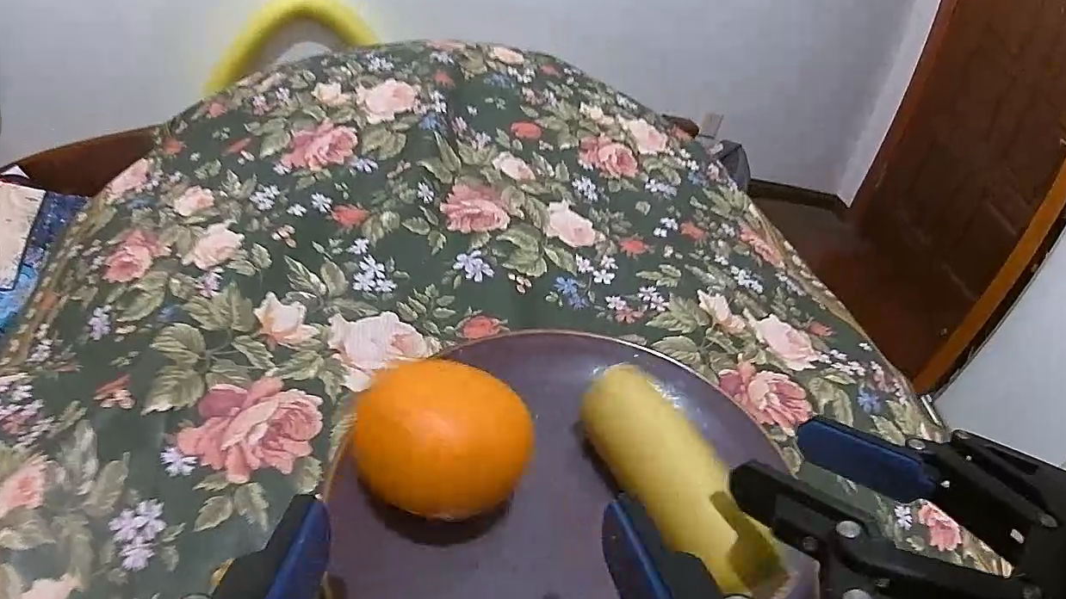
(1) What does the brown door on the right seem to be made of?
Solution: It seems to be made of wood.
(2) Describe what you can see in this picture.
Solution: A round, dark purplish plate holding an orange fruit and a long yellow item sits on a dark green cloth patterned with roses and small flowers. Black gripper parts with blue pads reach in from the bottom and right. Behind are a pale wall, a curved yellow object and a brown door.
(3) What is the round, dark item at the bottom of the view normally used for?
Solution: Holding or serving food
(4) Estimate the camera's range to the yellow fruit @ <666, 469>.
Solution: 17.9 cm
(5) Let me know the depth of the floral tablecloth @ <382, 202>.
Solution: 33.5 cm
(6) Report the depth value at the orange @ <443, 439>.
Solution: 16.4 cm
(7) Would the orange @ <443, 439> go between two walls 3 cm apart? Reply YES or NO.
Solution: NO
